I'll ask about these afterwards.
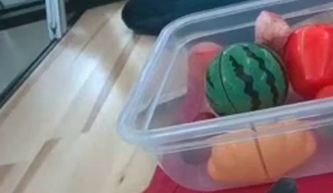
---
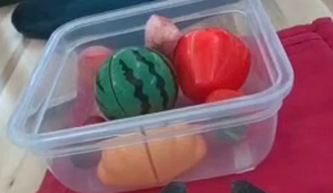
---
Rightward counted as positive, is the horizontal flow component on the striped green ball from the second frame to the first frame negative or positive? positive
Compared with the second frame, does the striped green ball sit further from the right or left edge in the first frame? left
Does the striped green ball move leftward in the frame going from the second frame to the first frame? no
